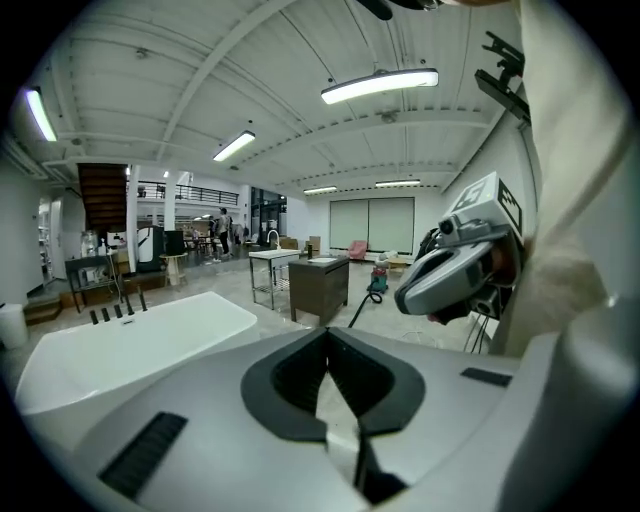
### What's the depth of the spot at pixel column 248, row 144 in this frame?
I'd estimate 2473 millimeters.

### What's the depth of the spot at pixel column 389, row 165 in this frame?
I'd estimate 3428 millimeters.

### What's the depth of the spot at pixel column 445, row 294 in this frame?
I'd estimate 108 millimeters.

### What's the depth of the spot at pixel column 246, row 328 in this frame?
I'd estimate 726 millimeters.

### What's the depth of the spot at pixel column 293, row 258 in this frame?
I'd estimate 2407 millimeters.

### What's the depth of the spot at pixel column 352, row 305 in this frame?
I'd estimate 2264 millimeters.

